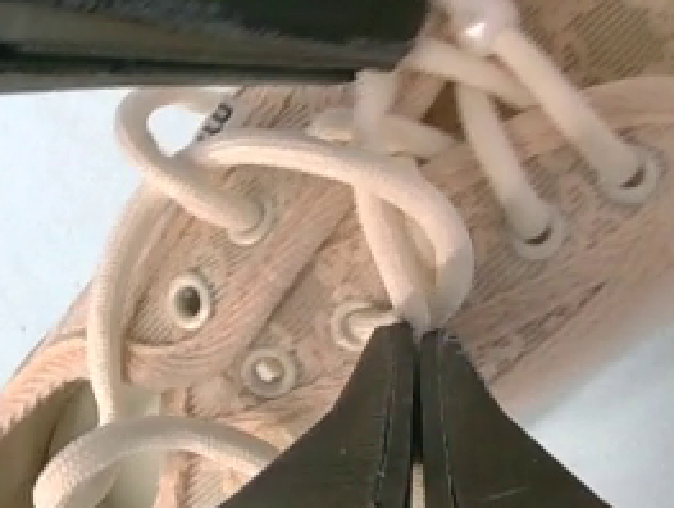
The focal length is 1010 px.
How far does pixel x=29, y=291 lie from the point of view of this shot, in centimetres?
29.9
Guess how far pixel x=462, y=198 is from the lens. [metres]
0.150
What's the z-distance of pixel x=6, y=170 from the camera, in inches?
11.8
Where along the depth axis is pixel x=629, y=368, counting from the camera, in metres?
0.195
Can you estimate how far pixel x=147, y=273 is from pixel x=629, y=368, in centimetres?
9.5
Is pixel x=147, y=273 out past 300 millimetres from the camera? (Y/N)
N.
